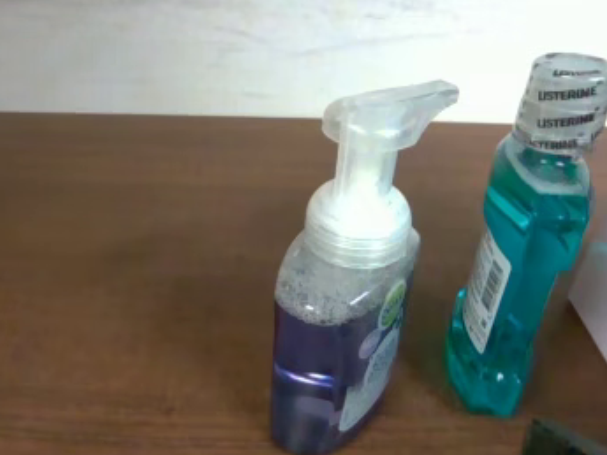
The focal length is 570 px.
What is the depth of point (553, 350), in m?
0.329
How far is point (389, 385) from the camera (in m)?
0.309
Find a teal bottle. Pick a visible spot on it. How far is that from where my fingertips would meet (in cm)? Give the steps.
Where the fingertips would meet: at (242, 452), depth ~ 9.5 cm
Teal bottle: at (539, 188), depth ~ 23.2 cm
Ahead = object depth - fingertip depth = 23.2 - 9.5 = 13.7 cm
Right of the fingertips ~ 12.0 cm
Down from the fingertips ~ -5.9 cm
Total distance = sqrt(ahead**2 + right**2 + down**2) = sqrt(13.7**2 + 12.0**2 + (-5.9)**2) = 19.1 cm
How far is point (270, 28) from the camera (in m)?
0.569
